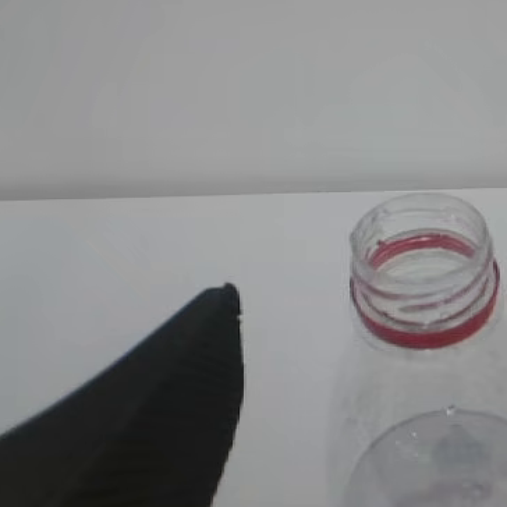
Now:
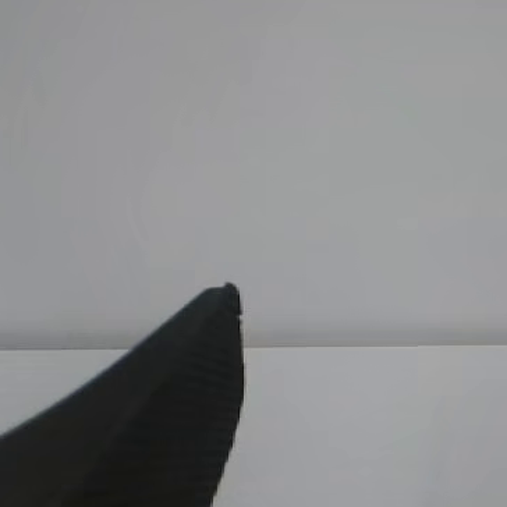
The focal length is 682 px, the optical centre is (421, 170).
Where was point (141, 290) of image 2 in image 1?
[122, 135]
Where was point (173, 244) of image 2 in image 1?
[152, 84]
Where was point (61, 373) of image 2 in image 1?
[46, 217]
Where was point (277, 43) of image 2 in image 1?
out of view
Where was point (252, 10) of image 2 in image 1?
out of view
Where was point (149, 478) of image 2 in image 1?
on the gripper
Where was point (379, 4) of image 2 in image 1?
out of view
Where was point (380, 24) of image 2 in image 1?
out of view
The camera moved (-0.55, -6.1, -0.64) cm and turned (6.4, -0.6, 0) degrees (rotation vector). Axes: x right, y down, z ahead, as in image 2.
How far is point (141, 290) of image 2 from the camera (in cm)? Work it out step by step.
In image 1: (122, 135)
Lens distortion: small
Without the rotation = (122, 135) rotated by (-6.4, 0.6, 0) degrees = (130, 211)
Parallax in y = 211 - 290 = -79 px
Pixels from centre = 211 - 170 = 41 px
Depth = (focal length · move down - pixels from centre · move ahead) / parallax = (682 · (-6.1) - 41 · (-0.64)) / (-79) = (-4160.2 - (-26.24)) / (-79) = -4133.96 / (-79) = 52.3 cm
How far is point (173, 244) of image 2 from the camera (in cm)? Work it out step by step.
In image 1: (152, 84)
Lens distortion: small
Without the rotation = (152, 84) rotated by (-6.4, 0.6, 0) degrees = (162, 161)
Parallax in y = 161 - 244 = -83 px
Pixels from centre = 161 - 170 = -9 px
Depth = (focal length · move down - pixels from centre · move ahead) / parallax = (682 · (-6.1) - (-9) · (-0.64)) / (-83) = (-4160.2 - 5.76) / (-83) = -4165.96 / (-83) = 50.2 cm
